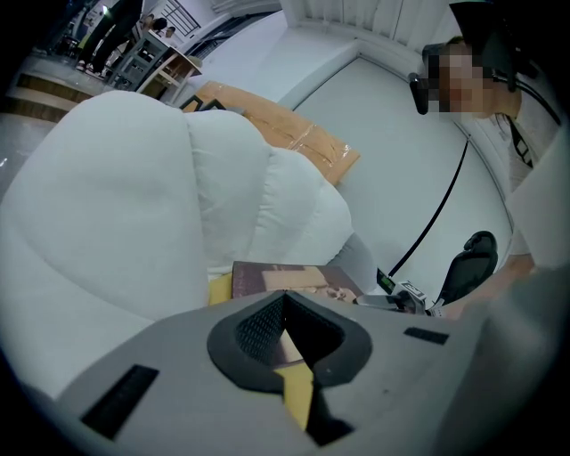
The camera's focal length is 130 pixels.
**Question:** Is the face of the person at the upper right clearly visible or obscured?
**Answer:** The face is obscured by pixelation.

**Question:** Estimate the distance from the camera to the spot at pixel (374,200). Reply in plain English.
**Answer:** 1006 millimeters, roughly.

**Question:** From the book at (293,279), how far is the brown carton at (286,134)? Reply in plain English.
**Answer:** About 1049 millimeters apart.

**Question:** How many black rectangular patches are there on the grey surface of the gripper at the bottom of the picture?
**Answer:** There are two black rectangular patches.

**Question:** Answer this for the image: the book at (293,279) closer to the camera than the brown carton at (286,134)? Reply YES or NO.
**Answer:** YES

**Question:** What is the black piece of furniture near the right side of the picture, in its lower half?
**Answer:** A black chair

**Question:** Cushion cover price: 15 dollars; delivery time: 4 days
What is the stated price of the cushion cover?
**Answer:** The stated price of the cushion cover is 15 dollars.

